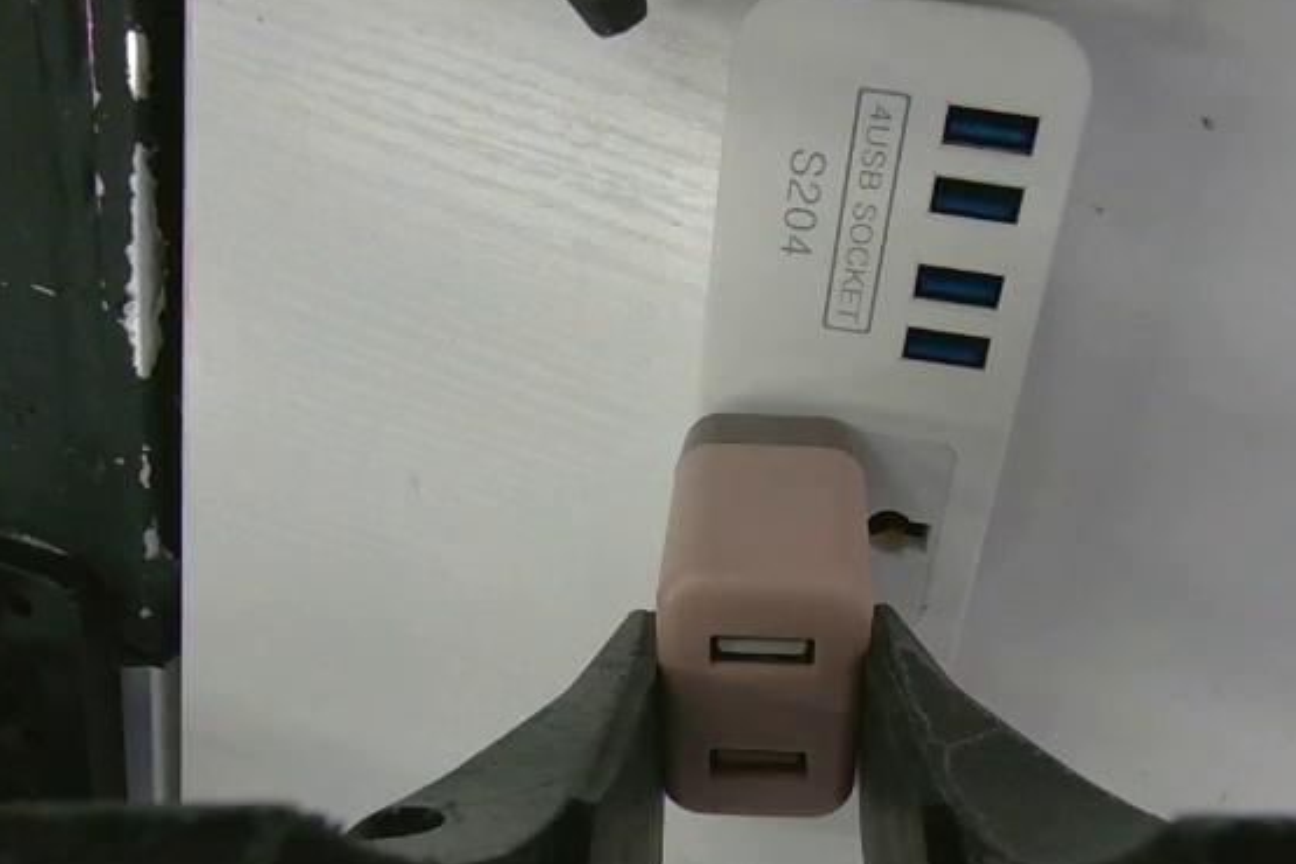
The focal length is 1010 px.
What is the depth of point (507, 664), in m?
0.228
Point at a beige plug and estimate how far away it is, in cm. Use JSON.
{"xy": [767, 570], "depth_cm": 12.0}
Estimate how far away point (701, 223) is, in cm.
17.8
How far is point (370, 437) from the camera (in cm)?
20.7
